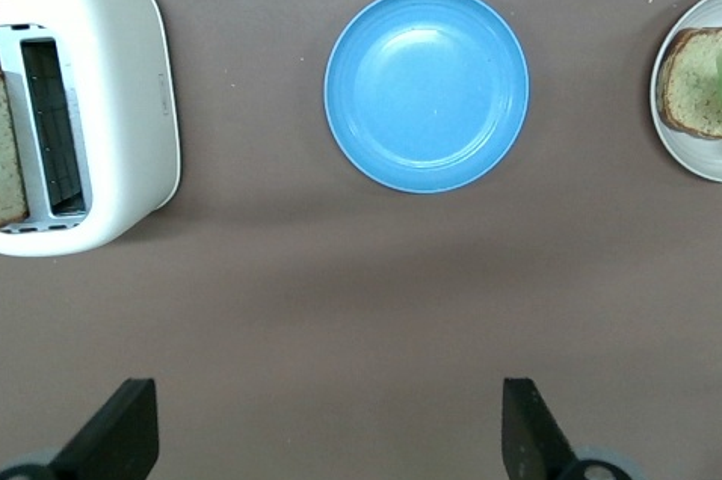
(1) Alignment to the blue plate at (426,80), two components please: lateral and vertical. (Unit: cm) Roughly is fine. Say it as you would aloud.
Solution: Seven centimetres right / eleven centimetres up
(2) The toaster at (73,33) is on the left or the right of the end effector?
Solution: Left
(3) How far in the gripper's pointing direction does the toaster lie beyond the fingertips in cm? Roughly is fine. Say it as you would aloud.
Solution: Twenty-six centimetres
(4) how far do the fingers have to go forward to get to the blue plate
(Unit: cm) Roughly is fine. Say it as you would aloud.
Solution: Forty-three centimetres
